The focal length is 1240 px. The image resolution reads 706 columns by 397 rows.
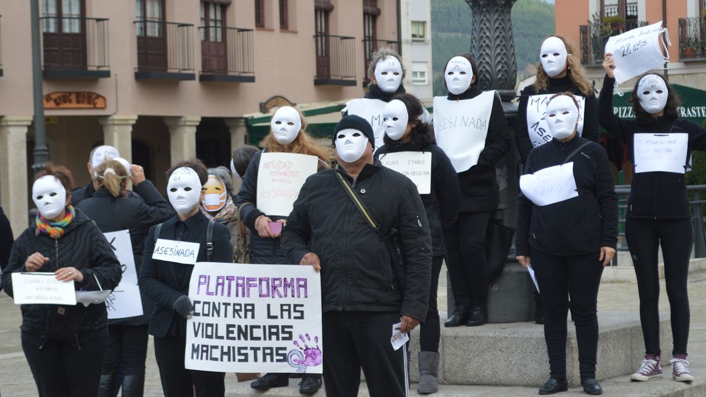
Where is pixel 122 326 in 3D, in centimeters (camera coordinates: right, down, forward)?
(-155, 86, 836)

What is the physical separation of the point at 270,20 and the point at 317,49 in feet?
8.14

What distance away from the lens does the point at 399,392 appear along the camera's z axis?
253 inches

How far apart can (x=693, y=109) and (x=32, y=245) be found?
1963cm

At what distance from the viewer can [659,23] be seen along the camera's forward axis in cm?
805

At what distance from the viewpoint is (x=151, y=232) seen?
759cm

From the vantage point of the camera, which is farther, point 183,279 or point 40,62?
point 40,62

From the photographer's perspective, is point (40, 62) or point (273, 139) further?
point (40, 62)

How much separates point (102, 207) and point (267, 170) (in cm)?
123

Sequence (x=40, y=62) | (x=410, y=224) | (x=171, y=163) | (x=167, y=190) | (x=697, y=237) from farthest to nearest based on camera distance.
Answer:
(x=171, y=163)
(x=40, y=62)
(x=697, y=237)
(x=167, y=190)
(x=410, y=224)

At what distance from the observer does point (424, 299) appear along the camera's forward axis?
6.27 meters

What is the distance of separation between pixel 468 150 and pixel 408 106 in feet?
2.67

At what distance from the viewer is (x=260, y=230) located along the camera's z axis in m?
7.98

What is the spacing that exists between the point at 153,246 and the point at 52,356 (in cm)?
88

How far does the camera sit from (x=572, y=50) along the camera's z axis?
8.15 m

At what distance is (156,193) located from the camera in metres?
8.67

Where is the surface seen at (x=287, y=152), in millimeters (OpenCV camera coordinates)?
(-428, -299, 8109)

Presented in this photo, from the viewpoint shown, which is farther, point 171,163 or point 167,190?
point 171,163

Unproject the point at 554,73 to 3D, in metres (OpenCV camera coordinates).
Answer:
(1.31, -0.81, 8.08)

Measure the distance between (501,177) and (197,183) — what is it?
2551 mm

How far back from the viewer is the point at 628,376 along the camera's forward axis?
8578 millimetres

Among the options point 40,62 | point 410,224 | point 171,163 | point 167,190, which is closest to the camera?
point 410,224

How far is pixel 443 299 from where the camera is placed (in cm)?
1625
